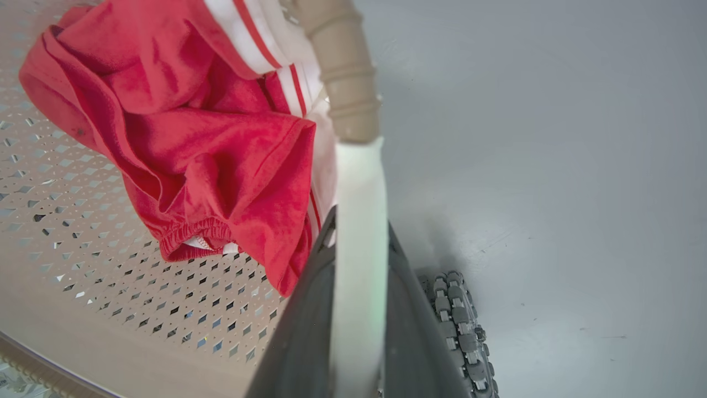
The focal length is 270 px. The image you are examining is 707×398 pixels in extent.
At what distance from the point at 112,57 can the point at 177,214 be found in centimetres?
10.1

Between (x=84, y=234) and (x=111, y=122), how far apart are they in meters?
0.109

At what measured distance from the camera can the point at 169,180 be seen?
0.174 metres

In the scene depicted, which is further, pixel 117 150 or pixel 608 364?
pixel 608 364

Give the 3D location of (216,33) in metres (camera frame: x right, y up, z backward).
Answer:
(-0.062, 0.076, -0.124)

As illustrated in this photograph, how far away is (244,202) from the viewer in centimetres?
15.6

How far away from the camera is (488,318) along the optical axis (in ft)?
1.345

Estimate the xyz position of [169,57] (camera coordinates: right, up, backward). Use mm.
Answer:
(-93, 72, -136)

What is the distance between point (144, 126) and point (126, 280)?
0.121 metres

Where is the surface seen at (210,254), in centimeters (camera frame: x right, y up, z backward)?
(-11.7, -4.7, -22.5)

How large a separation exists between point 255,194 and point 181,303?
0.362 ft

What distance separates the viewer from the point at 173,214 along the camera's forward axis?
0.621ft

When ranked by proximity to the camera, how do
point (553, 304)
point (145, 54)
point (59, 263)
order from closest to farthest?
point (145, 54) → point (59, 263) → point (553, 304)

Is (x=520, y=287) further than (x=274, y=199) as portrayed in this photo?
Yes

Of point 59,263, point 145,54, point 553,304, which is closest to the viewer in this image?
point 145,54

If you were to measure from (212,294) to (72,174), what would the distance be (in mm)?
152

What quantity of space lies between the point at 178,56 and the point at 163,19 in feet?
0.054

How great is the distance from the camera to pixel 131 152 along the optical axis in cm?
16.1

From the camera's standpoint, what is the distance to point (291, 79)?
0.492ft

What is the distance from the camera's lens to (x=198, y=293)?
201mm

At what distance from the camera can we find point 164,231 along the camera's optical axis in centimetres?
20.5

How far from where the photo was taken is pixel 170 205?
183 mm

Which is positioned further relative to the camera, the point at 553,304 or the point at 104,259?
the point at 553,304
